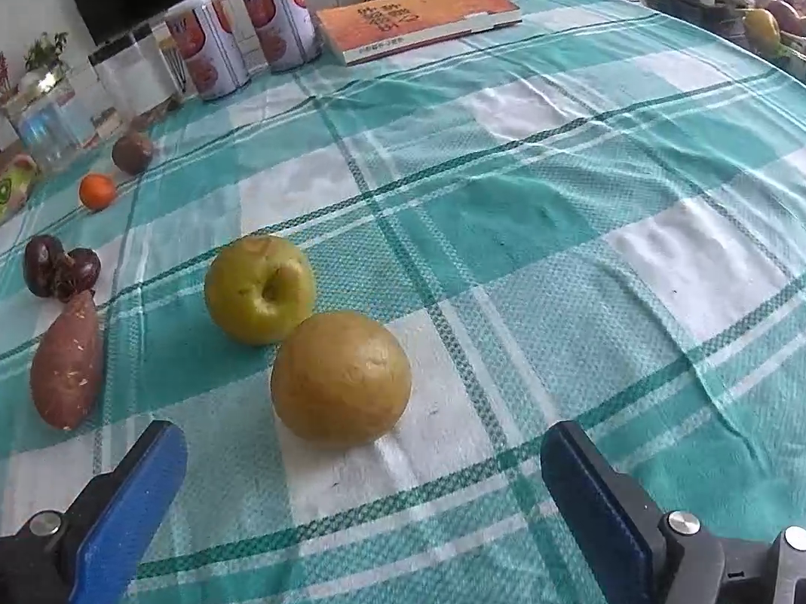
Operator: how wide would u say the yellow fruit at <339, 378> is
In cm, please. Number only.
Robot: 4.7
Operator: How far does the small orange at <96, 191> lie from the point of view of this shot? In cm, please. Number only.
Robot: 35.6
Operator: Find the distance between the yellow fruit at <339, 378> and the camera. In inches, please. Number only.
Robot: 5.7
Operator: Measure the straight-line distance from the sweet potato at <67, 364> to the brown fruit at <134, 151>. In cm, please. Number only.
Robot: 24.8
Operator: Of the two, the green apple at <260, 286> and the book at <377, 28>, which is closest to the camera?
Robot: green apple
